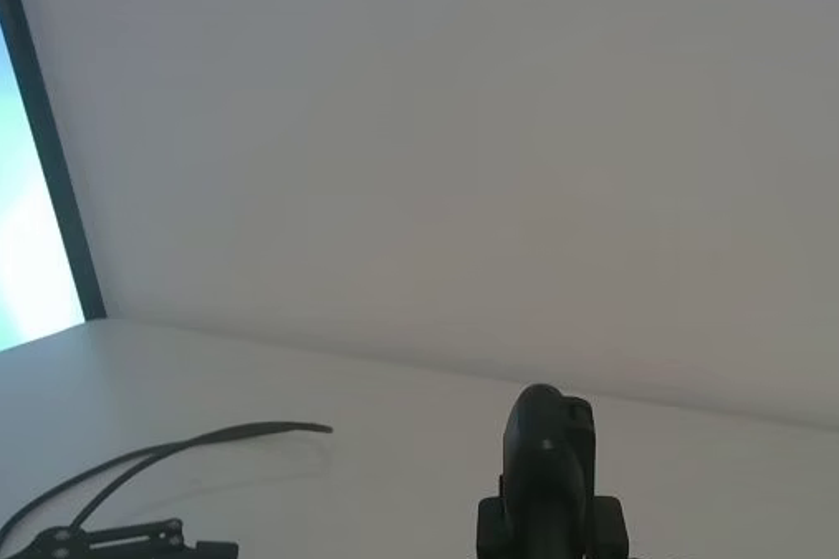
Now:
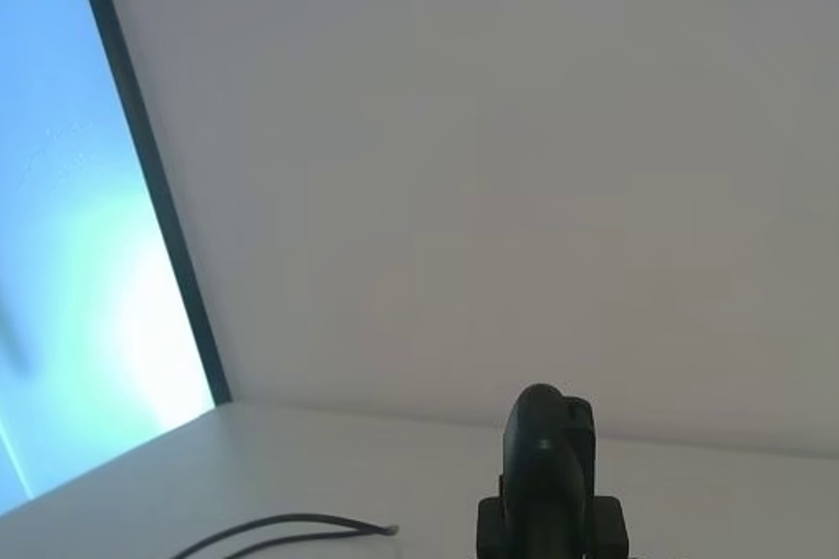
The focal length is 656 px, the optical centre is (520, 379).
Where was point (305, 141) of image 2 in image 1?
[209, 27]
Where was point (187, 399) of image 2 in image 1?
[56, 315]
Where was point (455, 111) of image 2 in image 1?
[383, 13]
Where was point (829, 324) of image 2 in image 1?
[748, 283]
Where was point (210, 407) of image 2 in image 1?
[79, 322]
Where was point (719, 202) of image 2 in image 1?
[652, 145]
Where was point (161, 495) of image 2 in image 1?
[12, 411]
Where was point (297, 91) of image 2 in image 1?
out of view
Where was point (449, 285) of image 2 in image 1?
[362, 207]
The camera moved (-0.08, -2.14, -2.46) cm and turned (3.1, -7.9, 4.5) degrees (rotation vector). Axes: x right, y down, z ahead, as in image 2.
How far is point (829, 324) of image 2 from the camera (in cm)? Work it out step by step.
Same point in image 1: (748, 283)
Lens distortion: small
Without the rotation = (748, 283) rotated by (-3.1, 7.9, -4.5) degrees = (845, 292)
Shift in y = 292 - 324 = -32 px
Pixels from centre = 292 - 379 = -87 px
Depth = (focal length * move down - pixels from centre * move ahead) / shift = (656 * (-2.14) - (-87) * (-2.46)) / (-32) = (-1403.84 - 214.02) / (-32) = -1617.86 / (-32) = 50.6 cm
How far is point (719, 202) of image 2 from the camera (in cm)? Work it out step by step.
Same point in image 1: (652, 145)
Lens distortion: small
Without the rotation = (652, 145) rotated by (-3.1, 7.9, -4.5) degrees = (728, 163)
Shift in y = 163 - 202 = -39 px
Pixels from centre = 163 - 379 = -216 px
Depth = (focal length * move down - pixels from centre * move ahead) / shift = (656 * (-2.14) - (-216) * (-2.46)) / (-39) = (-1403.84 - 531.36) / (-39) = -1935.2 / (-39) = 49.6 cm
